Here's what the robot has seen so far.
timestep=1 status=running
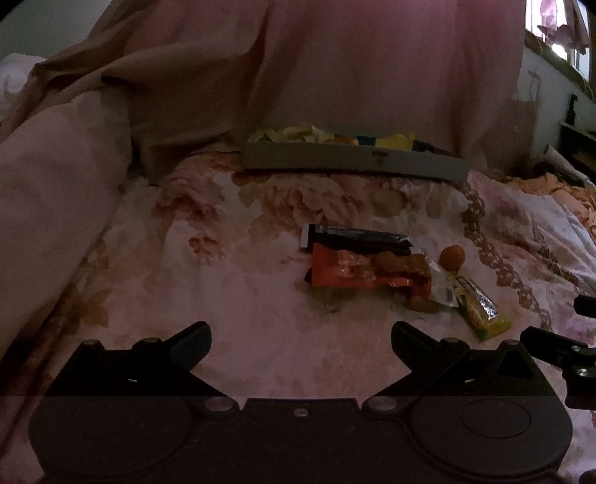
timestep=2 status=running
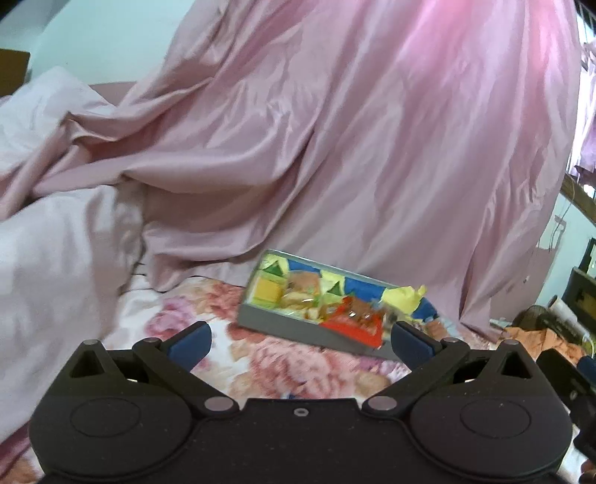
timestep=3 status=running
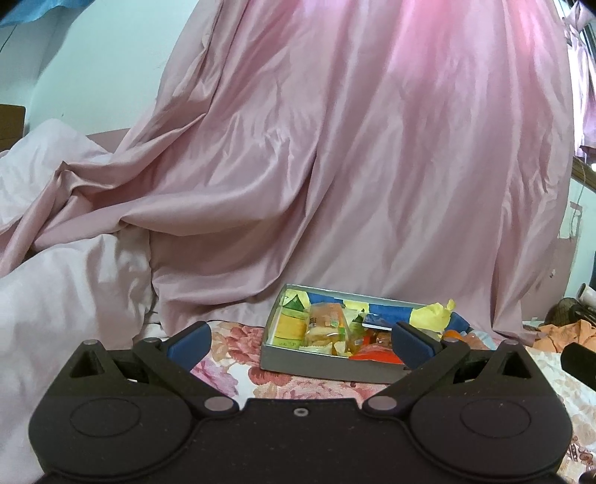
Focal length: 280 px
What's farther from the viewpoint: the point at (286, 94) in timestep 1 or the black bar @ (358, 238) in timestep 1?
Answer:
The point at (286, 94) in timestep 1.
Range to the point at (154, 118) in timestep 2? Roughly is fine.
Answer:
Approximately 388 mm.
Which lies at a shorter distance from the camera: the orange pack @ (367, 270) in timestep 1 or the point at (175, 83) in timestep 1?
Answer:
The orange pack @ (367, 270) in timestep 1.
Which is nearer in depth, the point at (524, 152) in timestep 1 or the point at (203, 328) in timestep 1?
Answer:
The point at (203, 328) in timestep 1.
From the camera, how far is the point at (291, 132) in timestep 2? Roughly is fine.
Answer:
Approximately 468 mm.
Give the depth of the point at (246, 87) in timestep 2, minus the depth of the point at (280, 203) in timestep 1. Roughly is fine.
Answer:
105 mm.
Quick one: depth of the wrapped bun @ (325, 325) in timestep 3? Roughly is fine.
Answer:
Approximately 335 mm.
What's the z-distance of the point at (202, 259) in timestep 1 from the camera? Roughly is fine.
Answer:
Approximately 288 mm.
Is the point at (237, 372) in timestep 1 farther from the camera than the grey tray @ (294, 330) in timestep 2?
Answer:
No.
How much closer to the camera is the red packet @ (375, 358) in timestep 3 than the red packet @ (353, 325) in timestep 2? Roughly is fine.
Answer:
46 mm.
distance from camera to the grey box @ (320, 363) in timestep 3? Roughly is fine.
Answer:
Approximately 302 mm.
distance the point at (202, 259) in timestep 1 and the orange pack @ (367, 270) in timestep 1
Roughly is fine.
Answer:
Approximately 173 mm.
